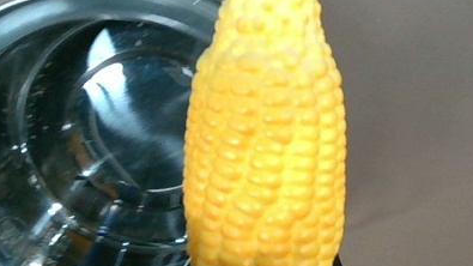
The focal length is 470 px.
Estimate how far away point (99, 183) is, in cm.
36.8
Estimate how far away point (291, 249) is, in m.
0.115
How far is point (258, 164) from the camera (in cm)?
11.1
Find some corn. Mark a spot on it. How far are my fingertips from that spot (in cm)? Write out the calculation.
Where the fingertips would meet: at (268, 253), depth ≈ 16.4 cm
Corn: at (265, 143), depth ≈ 11.1 cm
Forward = object depth − fingertip depth = 11.1 − 16.4 = -5.3 cm
Right of the fingertips ≈ 0.3 cm
Down from the fingertips ≈ -4.6 cm
Total distance = √(forward² + right² + down²) = √((-5.3)² + 0.3² + (-4.6)²) = 7.0 cm
